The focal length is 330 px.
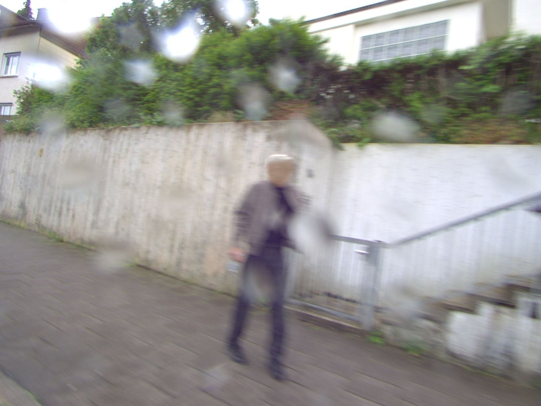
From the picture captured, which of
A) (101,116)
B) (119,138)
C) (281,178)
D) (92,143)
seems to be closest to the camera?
(281,178)

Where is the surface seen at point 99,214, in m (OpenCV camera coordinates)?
(-3.77, 0.25, 7.47)

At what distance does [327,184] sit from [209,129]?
228 centimetres

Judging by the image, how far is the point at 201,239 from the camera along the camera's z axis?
5687 millimetres

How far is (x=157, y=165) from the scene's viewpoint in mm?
6570

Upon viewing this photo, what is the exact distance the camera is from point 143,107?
7.84m

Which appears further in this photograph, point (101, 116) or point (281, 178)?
point (101, 116)

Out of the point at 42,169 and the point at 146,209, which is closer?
the point at 146,209

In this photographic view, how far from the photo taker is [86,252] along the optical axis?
7.21m

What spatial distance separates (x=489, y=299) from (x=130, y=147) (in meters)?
6.74

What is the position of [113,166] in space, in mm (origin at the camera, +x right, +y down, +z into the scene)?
(-3399, -742, 7358)

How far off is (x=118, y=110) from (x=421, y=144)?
676 centimetres

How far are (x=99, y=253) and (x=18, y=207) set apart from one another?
14.6ft

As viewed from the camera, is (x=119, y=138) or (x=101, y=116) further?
(x=101, y=116)

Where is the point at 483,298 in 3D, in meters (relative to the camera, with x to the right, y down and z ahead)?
(2.28, 0.98, 3.47)

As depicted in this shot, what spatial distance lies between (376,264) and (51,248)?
6670 mm

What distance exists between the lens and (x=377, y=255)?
13.3 feet

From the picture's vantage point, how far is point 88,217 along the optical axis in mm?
7724

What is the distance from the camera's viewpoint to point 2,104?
1971cm

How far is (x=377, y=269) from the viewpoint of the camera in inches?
159

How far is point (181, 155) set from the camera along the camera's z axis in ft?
20.4

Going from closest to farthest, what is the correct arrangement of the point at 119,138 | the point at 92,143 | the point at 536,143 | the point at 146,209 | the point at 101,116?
1. the point at 536,143
2. the point at 146,209
3. the point at 119,138
4. the point at 92,143
5. the point at 101,116

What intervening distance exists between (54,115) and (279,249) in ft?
28.0
